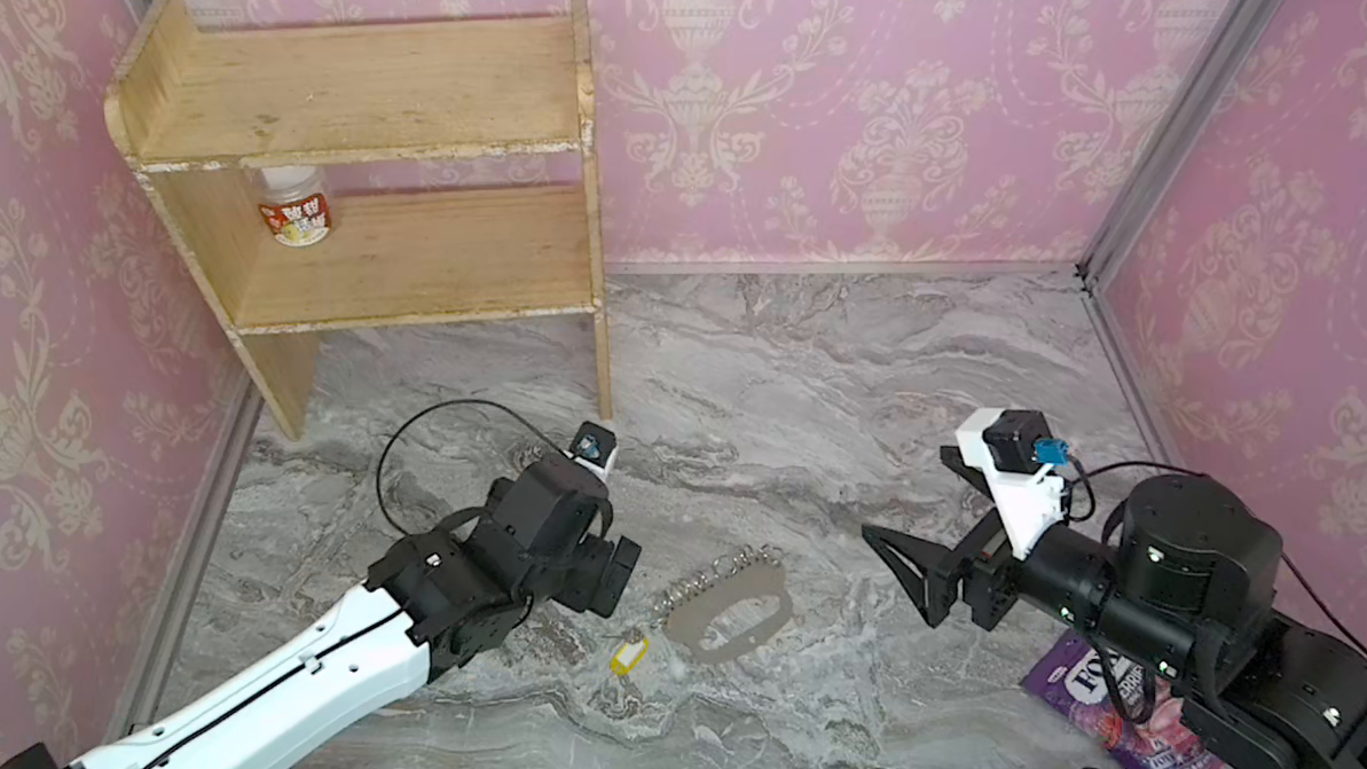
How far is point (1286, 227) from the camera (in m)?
0.92
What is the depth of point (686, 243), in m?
1.25
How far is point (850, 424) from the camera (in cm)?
106.5
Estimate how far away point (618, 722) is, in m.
0.83
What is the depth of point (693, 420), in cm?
107.0
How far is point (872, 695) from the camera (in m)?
0.85
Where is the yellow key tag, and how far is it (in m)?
(626, 658), 0.872 m
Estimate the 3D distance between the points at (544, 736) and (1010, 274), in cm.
89.2
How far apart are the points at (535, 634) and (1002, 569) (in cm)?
51.4
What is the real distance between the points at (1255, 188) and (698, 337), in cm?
66.8
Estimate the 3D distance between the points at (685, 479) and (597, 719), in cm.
28.9
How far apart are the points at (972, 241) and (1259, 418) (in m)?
0.43
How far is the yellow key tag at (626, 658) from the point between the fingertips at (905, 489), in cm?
38.0
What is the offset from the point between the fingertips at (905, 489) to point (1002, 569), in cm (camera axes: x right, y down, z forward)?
3.2, 3.5, -9.6
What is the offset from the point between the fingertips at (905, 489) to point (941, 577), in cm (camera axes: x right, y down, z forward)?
-0.9, 3.9, -10.2
